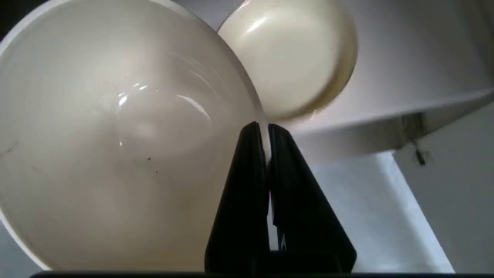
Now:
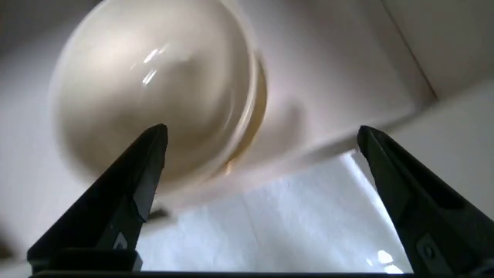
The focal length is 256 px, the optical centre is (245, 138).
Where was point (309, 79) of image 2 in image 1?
[393, 50]
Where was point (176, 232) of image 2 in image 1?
hidden
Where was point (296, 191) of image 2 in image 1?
[329, 179]
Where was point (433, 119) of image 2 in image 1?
out of view
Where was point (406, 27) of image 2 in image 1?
out of view
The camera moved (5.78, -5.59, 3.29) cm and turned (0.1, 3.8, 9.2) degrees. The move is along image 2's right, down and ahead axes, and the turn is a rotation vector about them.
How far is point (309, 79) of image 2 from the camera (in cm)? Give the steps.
Match in image 1: (393, 50)
Lens distortion: small
With the camera's turn undone = (393, 50) rotated by (-0.1, -3.8, -9.2) degrees = (356, 33)
Shift in x = 356 - 309 = 47 px
Pixels from centre = 356 - 245 = 111 px
Depth = (focal length * move right - pixels from centre * move ahead) / shift = (256 * 5.78 - 111 * 3.29) / 47 = (1479.68 - 365.19) / 47 = 1114.49 / 47 = 23.7 cm
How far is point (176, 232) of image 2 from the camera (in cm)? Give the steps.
Match in image 1: hidden, so can't triangulate
Estimated depth: about 64.8 cm
